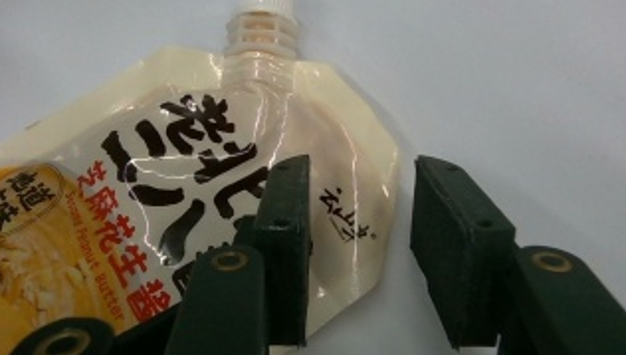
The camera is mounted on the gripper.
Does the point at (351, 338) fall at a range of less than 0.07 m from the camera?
no

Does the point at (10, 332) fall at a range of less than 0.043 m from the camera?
no

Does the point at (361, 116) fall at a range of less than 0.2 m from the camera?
yes

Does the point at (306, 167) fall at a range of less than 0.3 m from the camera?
yes

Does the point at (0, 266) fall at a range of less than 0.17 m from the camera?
yes

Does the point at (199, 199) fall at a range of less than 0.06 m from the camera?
no

